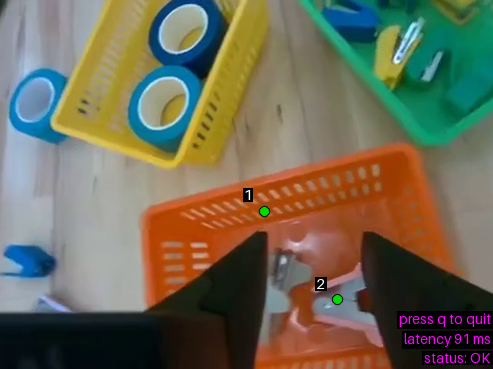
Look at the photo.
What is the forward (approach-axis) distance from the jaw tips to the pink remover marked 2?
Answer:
roughly 5.9 cm
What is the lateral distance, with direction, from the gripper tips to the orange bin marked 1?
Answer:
2.4 cm left
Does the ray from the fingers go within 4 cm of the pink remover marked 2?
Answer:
no
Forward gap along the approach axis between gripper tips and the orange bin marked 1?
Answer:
roughly 9.4 cm
